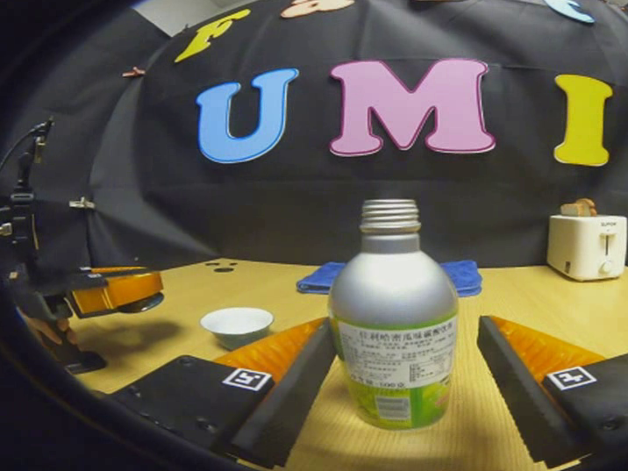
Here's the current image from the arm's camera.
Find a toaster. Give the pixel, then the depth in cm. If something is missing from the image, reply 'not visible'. [587, 246], 31.7 cm
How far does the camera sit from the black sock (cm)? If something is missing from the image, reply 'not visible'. not visible
